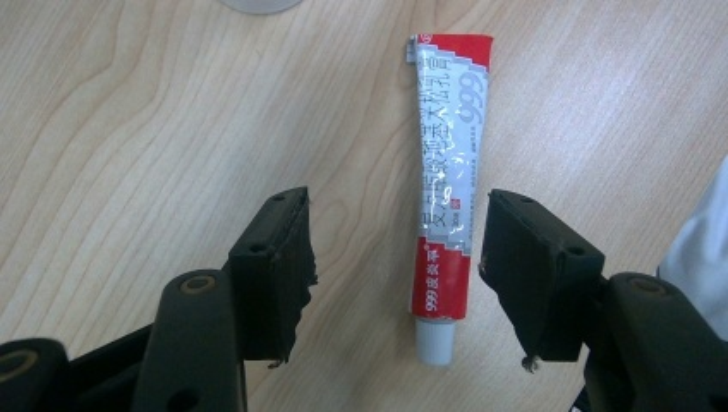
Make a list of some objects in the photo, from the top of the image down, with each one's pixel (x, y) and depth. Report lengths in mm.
red and white tube: [452, 69]; 143 mm
white cloth: [696, 261]; 179 mm

